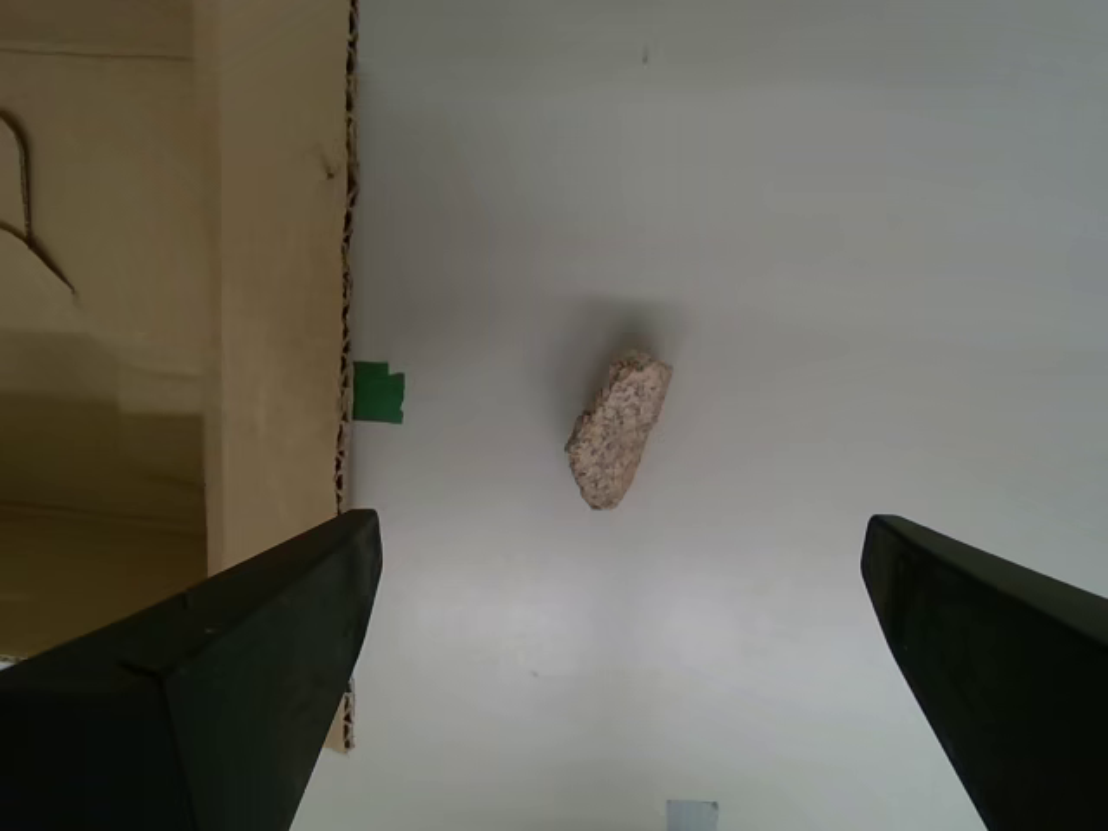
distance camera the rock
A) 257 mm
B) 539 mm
A

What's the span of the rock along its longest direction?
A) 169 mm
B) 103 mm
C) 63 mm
C

